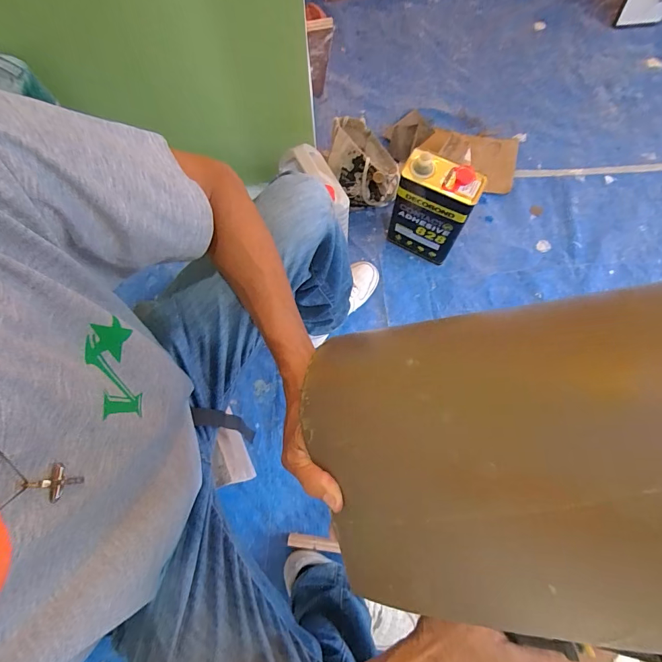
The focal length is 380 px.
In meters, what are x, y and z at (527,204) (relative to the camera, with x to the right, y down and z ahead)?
(0.549, -0.355, 1.057)

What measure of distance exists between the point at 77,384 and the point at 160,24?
0.952 meters

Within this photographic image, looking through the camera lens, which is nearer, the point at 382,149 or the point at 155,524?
the point at 155,524

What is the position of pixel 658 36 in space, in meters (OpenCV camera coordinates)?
(1.153, -1.037, 1.332)

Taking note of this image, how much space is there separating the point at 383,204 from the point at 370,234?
86 mm

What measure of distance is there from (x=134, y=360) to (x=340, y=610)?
0.489 m

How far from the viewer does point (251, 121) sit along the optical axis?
3.301 ft

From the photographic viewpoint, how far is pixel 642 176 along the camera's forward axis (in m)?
1.109

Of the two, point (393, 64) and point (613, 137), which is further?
point (393, 64)

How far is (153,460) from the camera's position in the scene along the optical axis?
1.196 feet

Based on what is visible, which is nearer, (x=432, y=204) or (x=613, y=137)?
(x=432, y=204)

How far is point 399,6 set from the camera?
1328 mm

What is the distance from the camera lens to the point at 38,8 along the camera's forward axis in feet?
2.755

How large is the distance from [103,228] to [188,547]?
36.5 cm

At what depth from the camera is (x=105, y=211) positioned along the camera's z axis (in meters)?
0.254

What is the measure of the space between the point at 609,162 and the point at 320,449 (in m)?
1.301

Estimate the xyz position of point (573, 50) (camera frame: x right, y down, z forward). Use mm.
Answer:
(832, -963, 1297)

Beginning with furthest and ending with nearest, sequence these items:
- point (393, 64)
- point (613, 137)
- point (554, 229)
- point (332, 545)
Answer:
point (393, 64) > point (613, 137) > point (554, 229) > point (332, 545)

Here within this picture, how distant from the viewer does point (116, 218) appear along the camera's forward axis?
0.264 meters

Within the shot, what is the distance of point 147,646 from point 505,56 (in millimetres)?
1694

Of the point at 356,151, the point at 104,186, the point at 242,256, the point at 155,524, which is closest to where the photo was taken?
the point at 104,186

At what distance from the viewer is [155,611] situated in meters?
0.395

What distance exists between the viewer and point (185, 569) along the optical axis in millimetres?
421
